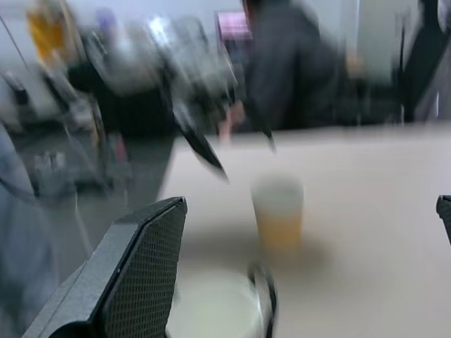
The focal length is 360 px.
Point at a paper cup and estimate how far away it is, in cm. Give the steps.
Location: (277, 197)
Opposite edges: (255, 213), (302, 213)
Size in the image = 302 - 255 = 47 px
Actual size: about 5.8 cm
Depth = focal length * actual size / size in the image = 360 * 5.8 / 47 = 44.4 cm
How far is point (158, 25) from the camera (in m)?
0.387
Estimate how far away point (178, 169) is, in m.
0.648
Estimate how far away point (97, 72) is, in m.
0.382
